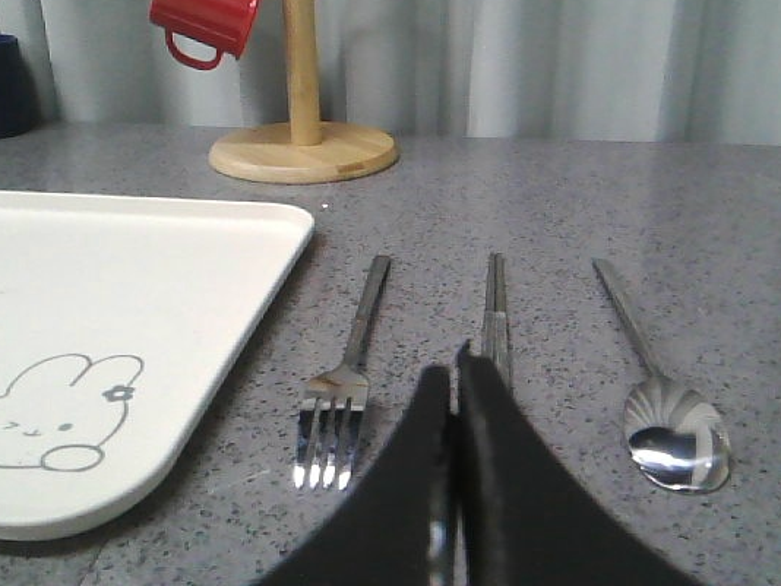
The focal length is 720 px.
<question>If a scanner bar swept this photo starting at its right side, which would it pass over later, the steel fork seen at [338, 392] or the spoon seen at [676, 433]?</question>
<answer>the steel fork</answer>
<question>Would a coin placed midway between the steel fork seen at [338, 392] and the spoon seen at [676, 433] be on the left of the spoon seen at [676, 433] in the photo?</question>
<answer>yes</answer>
